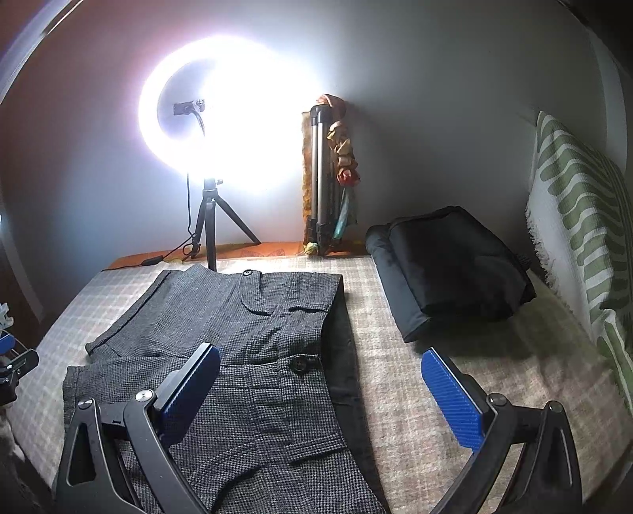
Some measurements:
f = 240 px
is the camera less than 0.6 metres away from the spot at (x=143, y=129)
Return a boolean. True
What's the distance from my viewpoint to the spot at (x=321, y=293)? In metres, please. 0.361 metres.
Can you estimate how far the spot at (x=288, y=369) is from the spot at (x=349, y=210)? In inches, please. 13.4 inches.
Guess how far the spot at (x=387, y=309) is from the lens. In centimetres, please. 35.9 centimetres.
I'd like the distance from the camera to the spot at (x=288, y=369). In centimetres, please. 24.5 centimetres.
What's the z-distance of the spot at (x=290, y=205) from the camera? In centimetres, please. 53.1 centimetres.
